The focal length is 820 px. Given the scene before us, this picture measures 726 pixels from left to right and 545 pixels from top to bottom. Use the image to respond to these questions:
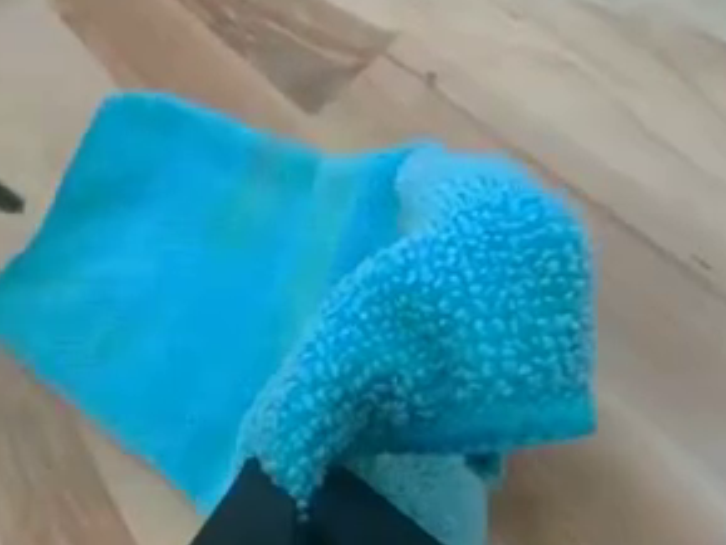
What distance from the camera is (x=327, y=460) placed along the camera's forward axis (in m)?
0.10

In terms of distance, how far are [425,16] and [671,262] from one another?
125 mm

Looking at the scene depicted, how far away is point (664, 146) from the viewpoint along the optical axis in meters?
0.24

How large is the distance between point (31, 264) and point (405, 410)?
237 mm

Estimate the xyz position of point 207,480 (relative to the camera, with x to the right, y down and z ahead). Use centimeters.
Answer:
(-4.6, 6.2, 23.6)

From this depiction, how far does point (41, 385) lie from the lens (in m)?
0.28

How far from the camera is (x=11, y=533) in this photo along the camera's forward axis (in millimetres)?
258

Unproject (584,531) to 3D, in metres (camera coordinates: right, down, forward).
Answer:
(0.050, 0.061, 0.199)

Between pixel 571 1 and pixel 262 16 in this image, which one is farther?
pixel 262 16

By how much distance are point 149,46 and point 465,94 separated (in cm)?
15.2

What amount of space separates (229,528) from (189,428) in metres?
0.17

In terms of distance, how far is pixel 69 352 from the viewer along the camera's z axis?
0.919ft

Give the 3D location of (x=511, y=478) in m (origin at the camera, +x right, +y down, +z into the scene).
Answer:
(0.036, 0.052, 0.211)

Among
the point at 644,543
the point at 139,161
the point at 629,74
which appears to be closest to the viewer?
the point at 644,543

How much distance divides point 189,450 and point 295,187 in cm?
9.3

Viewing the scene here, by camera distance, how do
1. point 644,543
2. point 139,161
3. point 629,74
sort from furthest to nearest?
point 139,161
point 629,74
point 644,543

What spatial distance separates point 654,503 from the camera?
19.7cm

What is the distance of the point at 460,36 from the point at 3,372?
0.20 metres

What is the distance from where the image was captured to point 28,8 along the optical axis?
1.346 ft

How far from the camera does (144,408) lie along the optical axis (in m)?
0.26

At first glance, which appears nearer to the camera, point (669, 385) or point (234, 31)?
point (669, 385)

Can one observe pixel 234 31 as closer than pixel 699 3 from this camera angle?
No

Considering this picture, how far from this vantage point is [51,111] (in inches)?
14.20
